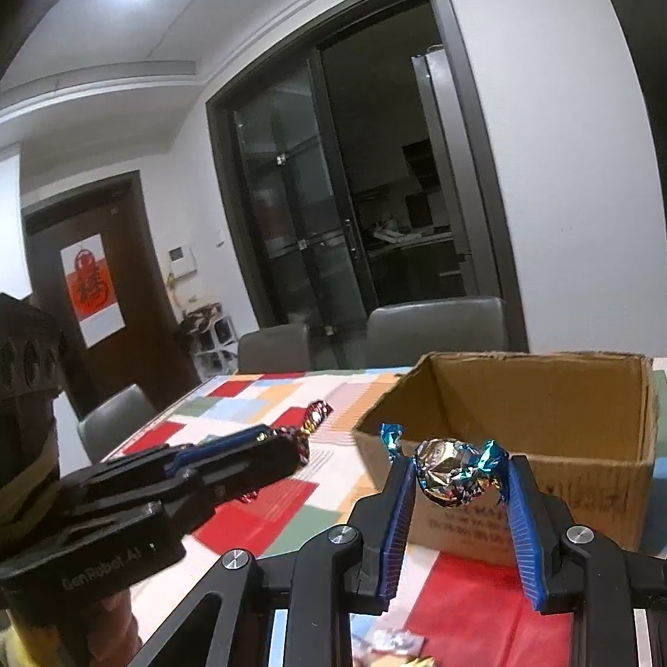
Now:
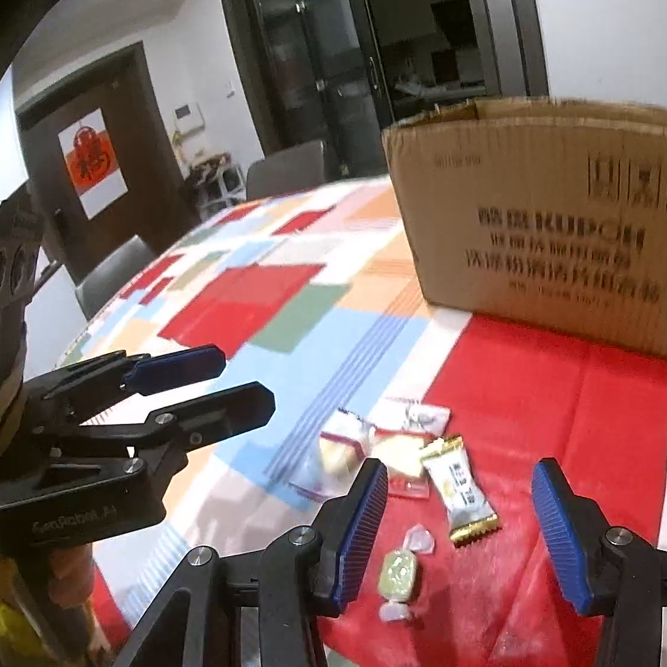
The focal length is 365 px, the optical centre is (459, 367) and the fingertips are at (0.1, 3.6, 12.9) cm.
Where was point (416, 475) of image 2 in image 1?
out of view
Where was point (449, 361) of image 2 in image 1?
[422, 595]
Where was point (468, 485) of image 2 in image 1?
out of view
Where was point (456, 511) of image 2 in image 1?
out of view
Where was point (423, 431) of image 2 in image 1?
[405, 652]
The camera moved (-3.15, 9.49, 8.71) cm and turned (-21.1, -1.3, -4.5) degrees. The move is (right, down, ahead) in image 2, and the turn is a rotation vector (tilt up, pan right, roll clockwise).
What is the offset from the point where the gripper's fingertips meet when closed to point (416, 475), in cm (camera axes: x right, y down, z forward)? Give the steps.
In image 1: out of view, so can't triangulate
Estimated depth ≈ 19.0 cm
Right of the camera ≈ -2.3 cm
Down from the camera ≈ 5.8 cm
From the fingertips = (right, down, depth) − fingertips = (-2.3, 5.8, 19.0) − (0.1, 3.6, 12.9) = (-2.4, 2.2, 6.1) cm
Is that point where the fingertips would close? no
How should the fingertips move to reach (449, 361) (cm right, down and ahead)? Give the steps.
In image 1: (422, 595)
Lens distortion: too large to triangulate
Estimated depth ≈ 26.1 cm
Right of the camera = (x − centre x) × depth / focal length = (449 − 459) × 26.1 / 365 = -0.7 cm
Down from the camera = (y − centre y) × depth / focal length = (361 − 367) × 26.1 / 365 = -0.4 cm
From the fingertips = (right, down, depth) − fingertips = (-0.7, -0.4, 26.1) − (0.1, 3.6, 12.9) = (-0.8, -4.0, 13.2) cm
Is that point where the fingertips would close? no
